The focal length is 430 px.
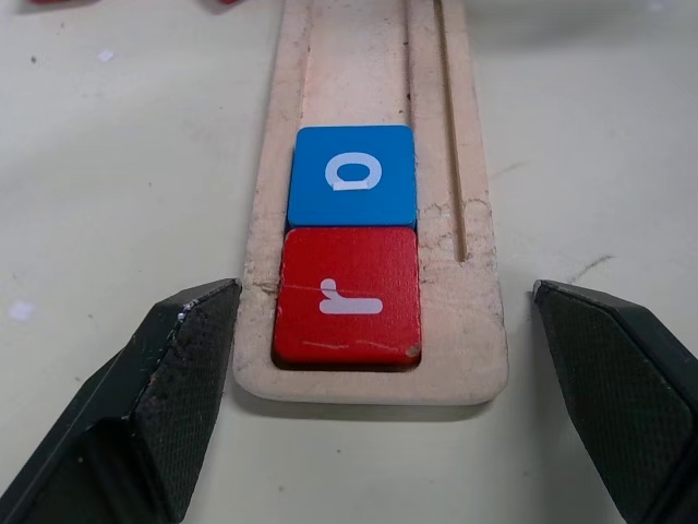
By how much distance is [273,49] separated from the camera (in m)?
0.143

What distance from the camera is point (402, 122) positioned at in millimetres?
122

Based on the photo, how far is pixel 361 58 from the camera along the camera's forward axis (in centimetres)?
13.5

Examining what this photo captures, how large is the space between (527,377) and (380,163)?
60 mm

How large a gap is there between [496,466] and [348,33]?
0.131m

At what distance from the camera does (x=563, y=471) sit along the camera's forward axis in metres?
0.086

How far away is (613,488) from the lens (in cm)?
7.2

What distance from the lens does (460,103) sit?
0.397 feet

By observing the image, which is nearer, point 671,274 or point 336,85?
point 671,274

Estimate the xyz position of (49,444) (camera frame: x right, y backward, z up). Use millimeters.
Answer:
(-38, -55, -23)

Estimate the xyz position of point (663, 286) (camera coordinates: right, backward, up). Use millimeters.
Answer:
(75, -101, -6)

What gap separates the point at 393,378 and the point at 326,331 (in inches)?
0.65

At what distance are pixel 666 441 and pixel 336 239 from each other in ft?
0.224

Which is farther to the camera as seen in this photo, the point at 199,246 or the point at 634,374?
the point at 199,246

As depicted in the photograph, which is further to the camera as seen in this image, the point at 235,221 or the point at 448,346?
the point at 235,221

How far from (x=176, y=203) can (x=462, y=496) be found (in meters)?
0.100

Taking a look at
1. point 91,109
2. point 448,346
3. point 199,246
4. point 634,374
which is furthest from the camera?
point 91,109

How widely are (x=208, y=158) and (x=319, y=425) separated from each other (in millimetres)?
81

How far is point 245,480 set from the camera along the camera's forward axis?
0.287ft

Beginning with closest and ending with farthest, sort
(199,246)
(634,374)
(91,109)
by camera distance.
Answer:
1. (634,374)
2. (199,246)
3. (91,109)

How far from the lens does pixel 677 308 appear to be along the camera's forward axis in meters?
0.098

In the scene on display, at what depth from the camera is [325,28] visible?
0.141 metres

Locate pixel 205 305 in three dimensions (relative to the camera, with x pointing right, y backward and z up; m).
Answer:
(-0.028, -0.083, -0.008)
